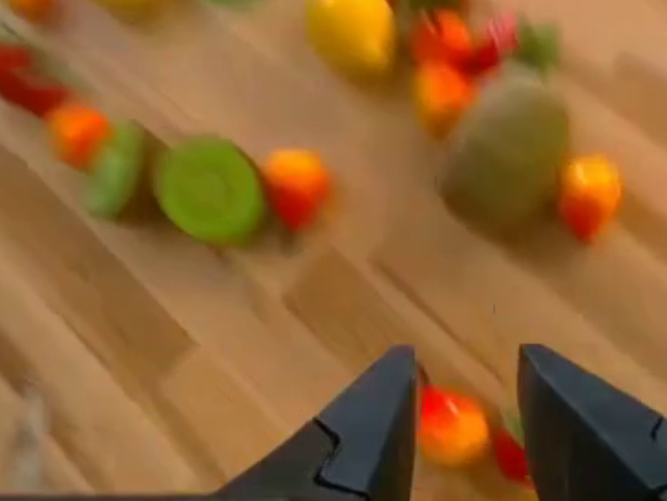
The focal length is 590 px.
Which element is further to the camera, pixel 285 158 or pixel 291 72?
pixel 291 72

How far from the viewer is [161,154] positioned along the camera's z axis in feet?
1.031

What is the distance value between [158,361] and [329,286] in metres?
0.097

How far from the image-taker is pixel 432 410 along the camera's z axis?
24.8 centimetres

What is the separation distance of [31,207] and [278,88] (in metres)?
0.155

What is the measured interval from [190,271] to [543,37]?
0.211 m

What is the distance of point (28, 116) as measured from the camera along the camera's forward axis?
37.1 centimetres

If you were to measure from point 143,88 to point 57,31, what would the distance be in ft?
0.240

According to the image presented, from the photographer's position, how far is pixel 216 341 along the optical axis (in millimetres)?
306

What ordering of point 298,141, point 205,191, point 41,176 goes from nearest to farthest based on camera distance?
point 205,191
point 298,141
point 41,176

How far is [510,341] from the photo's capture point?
262mm

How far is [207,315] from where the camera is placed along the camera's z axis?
31.0cm

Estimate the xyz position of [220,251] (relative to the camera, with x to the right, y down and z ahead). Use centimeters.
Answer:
(-5.7, 0.1, 31.6)

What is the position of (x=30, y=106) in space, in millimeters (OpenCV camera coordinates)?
(-168, -80, 359)

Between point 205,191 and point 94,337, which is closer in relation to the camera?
point 205,191

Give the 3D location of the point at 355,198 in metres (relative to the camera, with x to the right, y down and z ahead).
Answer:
(0.012, -0.026, 0.299)

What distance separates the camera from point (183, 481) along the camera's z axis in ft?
0.970

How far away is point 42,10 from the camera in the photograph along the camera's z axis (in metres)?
0.377

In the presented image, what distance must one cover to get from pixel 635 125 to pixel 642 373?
11.6 cm

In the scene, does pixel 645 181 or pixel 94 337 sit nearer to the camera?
pixel 645 181

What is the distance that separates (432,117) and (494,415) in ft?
0.458

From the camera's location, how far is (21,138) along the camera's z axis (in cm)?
36.9

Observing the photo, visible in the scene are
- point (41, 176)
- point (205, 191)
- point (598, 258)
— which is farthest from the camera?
point (41, 176)
